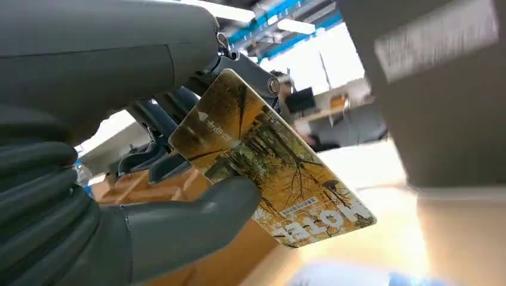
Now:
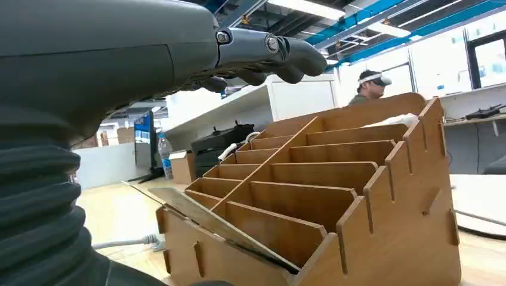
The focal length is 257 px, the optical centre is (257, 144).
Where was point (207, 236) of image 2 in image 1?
hidden
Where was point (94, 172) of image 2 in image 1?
out of view
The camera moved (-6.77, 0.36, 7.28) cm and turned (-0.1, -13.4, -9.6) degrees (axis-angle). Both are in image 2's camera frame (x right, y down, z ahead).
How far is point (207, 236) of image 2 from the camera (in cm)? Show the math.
Match in image 1: hidden, so can't triangulate
Depth ≈ 15.9 cm
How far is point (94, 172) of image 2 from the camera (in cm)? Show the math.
Match in image 1: out of view, so can't triangulate
Depth ≈ 140.3 cm
